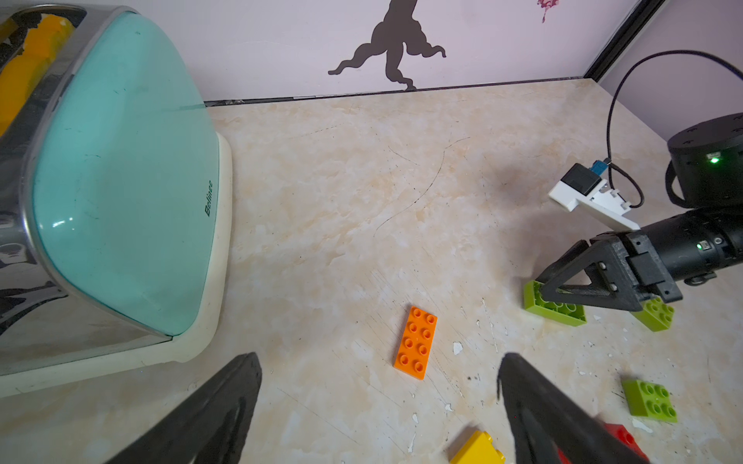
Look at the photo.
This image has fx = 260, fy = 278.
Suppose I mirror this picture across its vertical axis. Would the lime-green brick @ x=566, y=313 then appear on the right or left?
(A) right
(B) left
(B) left

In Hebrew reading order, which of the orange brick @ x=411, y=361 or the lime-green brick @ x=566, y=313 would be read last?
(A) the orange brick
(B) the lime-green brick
(A) the orange brick

